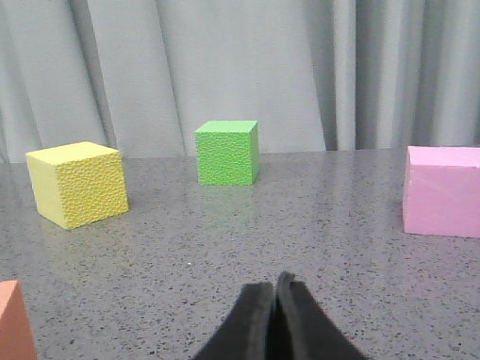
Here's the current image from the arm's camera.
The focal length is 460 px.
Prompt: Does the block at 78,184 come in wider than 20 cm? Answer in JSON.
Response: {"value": false}

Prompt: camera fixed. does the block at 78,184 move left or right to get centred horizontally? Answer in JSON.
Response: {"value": "right"}

